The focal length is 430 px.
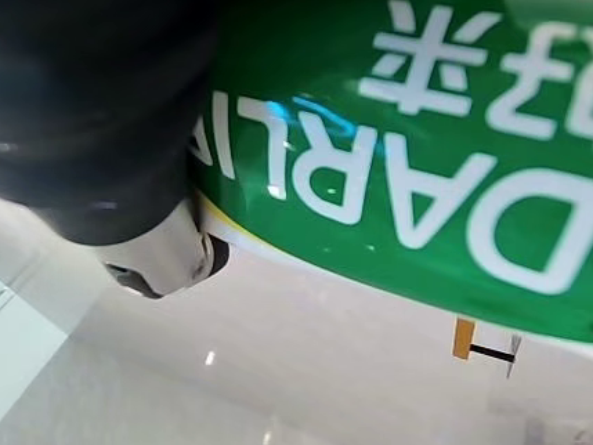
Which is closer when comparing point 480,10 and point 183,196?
point 480,10

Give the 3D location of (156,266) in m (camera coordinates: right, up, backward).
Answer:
(-0.031, -0.010, -0.095)

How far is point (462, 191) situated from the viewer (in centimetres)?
8.0

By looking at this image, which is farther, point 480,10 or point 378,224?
point 378,224

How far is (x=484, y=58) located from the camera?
6.5 cm

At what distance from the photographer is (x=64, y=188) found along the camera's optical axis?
0.233 feet

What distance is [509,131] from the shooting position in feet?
0.242

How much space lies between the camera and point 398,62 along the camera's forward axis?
0.078 meters

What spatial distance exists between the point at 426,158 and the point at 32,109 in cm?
6.5

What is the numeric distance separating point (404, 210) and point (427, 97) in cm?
2.2

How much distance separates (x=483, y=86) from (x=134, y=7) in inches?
2.11

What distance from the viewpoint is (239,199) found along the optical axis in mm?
89

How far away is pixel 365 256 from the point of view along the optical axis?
9.1 centimetres

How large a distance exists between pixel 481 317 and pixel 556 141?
0.104 ft

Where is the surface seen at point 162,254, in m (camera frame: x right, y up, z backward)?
(-0.029, -0.007, -0.094)

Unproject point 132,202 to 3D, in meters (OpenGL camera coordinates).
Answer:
(-0.031, 0.004, -0.080)

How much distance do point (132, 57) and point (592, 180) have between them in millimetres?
69

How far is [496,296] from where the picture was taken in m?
0.070

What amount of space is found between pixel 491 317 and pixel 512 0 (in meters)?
0.049

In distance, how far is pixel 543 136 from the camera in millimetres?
71
